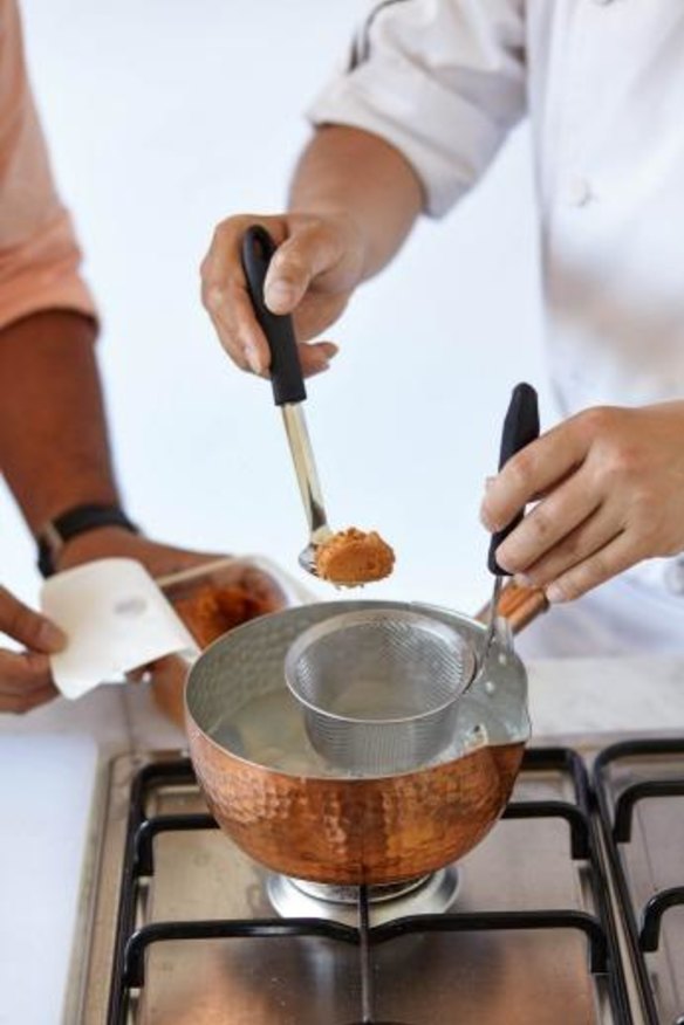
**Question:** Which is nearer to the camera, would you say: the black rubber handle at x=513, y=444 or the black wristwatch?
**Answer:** the black rubber handle

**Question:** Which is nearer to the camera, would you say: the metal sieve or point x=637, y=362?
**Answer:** the metal sieve

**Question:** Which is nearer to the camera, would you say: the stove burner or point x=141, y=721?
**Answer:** the stove burner

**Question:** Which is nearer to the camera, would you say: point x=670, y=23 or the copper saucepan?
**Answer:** the copper saucepan

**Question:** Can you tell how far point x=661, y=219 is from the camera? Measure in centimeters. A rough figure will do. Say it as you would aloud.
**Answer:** one hundred fifty centimetres

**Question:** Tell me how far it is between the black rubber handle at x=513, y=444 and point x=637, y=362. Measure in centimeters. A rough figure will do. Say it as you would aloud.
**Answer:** forty-one centimetres

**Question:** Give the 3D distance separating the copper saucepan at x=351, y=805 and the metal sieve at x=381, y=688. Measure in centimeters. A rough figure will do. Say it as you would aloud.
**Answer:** twelve centimetres

